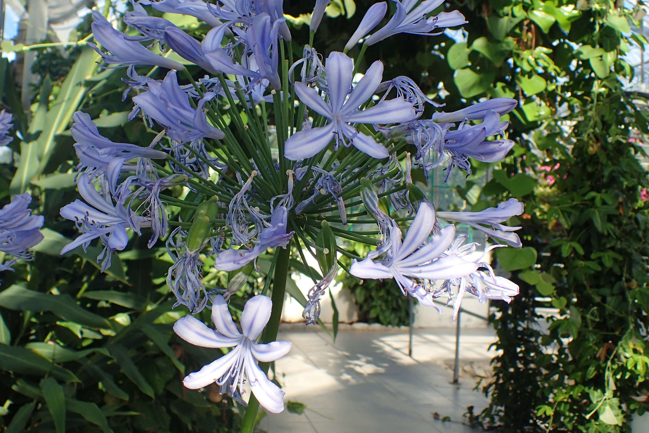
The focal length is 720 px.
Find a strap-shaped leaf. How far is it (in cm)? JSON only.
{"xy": [49, 305], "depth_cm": 73.8}
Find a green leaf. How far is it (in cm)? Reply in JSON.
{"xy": [52, 122], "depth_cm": 93.7}
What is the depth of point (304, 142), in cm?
27.3
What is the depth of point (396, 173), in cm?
34.2
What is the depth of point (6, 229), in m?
0.433
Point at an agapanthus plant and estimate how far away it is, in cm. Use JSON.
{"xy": [280, 159], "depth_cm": 35.1}
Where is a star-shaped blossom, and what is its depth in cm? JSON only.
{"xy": [417, 258], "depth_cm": 28.4}
